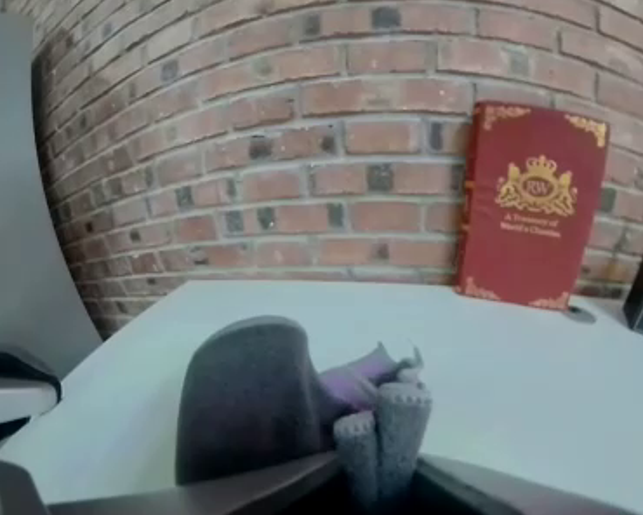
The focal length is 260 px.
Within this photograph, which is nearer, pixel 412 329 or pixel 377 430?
pixel 377 430

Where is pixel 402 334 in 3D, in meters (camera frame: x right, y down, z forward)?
(0.098, 0.094, 0.300)

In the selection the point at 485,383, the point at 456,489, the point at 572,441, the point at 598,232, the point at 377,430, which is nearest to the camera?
the point at 456,489

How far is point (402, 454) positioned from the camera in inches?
2.63

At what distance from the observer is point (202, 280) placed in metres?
0.56

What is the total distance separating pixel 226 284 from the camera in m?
0.53

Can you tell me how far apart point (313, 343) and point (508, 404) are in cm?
23.0

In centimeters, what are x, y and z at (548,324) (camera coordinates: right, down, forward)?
(30.8, 7.8, 26.5)

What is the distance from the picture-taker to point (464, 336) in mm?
276

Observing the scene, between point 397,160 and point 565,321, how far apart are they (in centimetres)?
34.6

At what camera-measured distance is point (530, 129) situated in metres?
0.26

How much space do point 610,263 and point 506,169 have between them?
29.8 centimetres

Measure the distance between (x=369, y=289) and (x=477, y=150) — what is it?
0.26 metres

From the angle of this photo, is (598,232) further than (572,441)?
Yes

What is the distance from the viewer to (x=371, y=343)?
0.30 meters

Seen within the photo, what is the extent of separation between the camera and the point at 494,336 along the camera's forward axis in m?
0.26

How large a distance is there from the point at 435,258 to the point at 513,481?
389mm

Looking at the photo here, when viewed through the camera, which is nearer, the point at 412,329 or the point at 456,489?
the point at 456,489

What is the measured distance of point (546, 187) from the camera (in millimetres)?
265

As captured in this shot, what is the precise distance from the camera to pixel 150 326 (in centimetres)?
41.5

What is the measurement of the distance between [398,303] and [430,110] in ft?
0.94

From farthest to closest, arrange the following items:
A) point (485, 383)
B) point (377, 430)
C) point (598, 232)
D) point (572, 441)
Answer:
point (598, 232) → point (485, 383) → point (572, 441) → point (377, 430)

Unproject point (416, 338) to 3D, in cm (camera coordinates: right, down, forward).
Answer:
(11.3, 9.6, 28.9)
